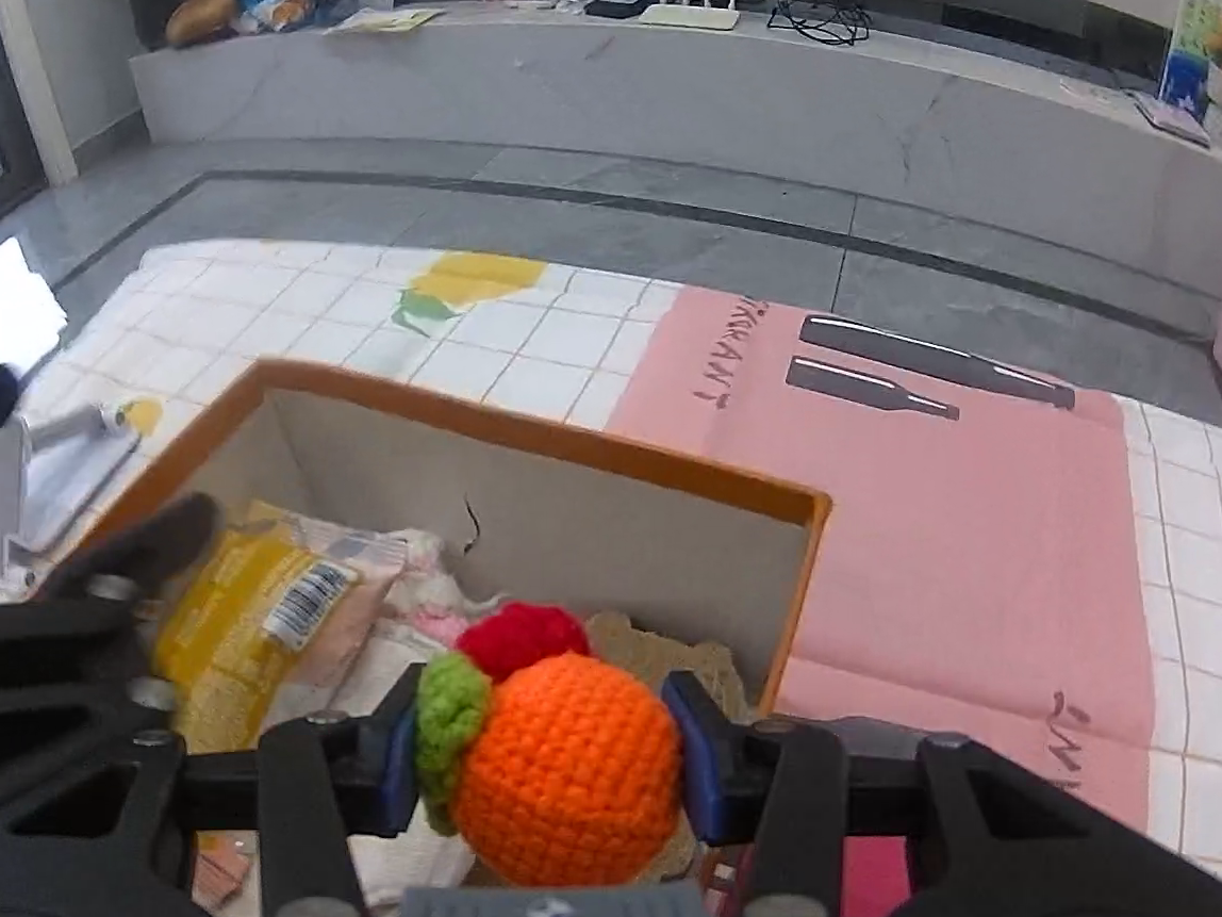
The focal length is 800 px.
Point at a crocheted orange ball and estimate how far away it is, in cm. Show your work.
Position in the image: (568, 783)
Edges: (463, 770), (679, 770)
Span in pixels = 679 - 463 = 216 px
Real span ~ 3.0 cm
Distance from the camera = focal length * real span / span in pixels = 800 * 3.0 / 216 = 11.1 cm
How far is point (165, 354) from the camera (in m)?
0.487
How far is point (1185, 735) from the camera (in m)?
0.258
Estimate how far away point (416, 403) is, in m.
0.261
